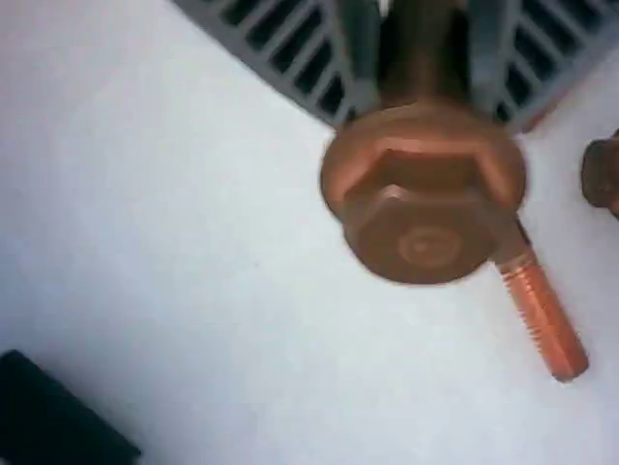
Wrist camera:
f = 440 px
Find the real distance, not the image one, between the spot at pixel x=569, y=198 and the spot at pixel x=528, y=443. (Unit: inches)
4.9 in
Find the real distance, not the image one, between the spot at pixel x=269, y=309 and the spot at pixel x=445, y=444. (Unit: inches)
4.4 in
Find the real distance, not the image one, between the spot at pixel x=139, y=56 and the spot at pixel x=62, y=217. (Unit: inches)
3.5 in
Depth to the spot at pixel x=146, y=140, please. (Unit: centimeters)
21.4 cm
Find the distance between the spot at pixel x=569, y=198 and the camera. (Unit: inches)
8.1 in
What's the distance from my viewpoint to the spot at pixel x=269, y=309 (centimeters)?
22.4 cm
